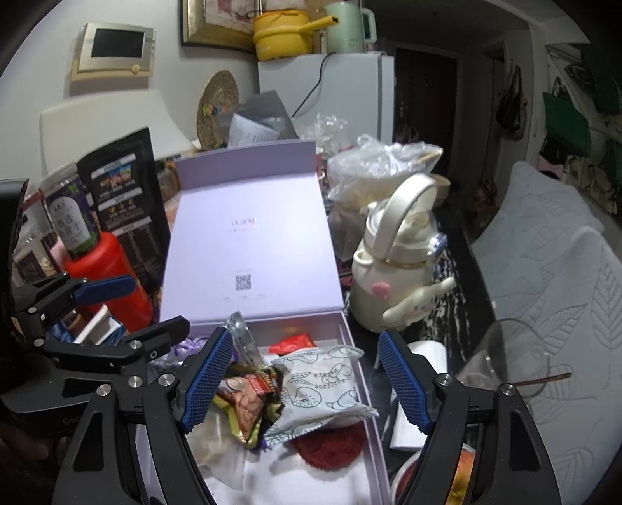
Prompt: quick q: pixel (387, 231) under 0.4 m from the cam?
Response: Yes

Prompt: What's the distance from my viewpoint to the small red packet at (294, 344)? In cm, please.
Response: 23.9

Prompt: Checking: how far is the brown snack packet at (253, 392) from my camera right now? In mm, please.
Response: 180

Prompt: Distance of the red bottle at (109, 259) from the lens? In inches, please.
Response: 9.1

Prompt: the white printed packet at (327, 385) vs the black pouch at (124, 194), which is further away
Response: black pouch

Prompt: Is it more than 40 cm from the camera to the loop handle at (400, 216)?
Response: No

